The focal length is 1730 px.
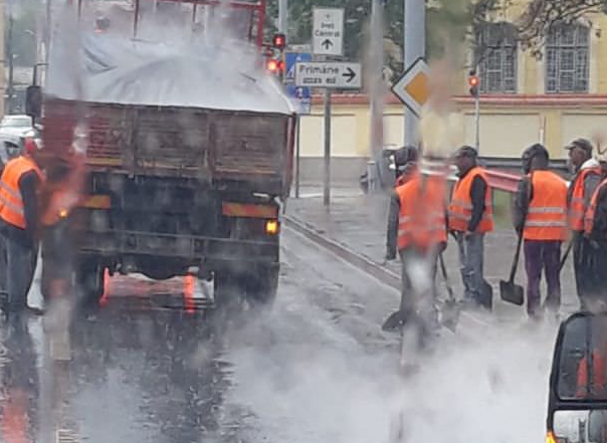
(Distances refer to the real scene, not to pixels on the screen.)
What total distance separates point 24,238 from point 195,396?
3.74m

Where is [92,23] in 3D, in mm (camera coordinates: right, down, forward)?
(-2201, -2070, 18077)

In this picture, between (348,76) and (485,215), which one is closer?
(485,215)

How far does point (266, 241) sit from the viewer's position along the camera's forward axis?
1599cm

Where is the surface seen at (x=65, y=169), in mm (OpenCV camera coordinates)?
(-2148, -472, 15620)

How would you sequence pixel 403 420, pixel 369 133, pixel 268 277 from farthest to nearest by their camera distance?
pixel 369 133, pixel 268 277, pixel 403 420

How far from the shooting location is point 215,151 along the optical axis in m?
15.7

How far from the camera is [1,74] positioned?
69162 mm

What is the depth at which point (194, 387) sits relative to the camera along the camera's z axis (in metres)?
11.6

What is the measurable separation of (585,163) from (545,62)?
3256 cm

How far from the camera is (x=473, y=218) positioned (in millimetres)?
15353

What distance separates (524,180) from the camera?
14629 mm

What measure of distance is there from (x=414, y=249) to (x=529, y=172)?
4.70 ft

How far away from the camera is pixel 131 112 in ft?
51.6

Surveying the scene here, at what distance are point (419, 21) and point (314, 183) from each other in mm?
23185

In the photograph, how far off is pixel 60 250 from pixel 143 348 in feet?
11.2

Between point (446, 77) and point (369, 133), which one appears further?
point (369, 133)

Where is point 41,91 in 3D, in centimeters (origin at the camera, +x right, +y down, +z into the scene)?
(-247, -122, 1630)

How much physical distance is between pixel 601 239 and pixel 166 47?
233 inches

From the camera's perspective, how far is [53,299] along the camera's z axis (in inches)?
663

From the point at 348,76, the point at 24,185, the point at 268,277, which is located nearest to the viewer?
the point at 24,185

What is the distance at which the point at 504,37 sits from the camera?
31.2m

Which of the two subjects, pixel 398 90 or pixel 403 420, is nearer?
pixel 403 420
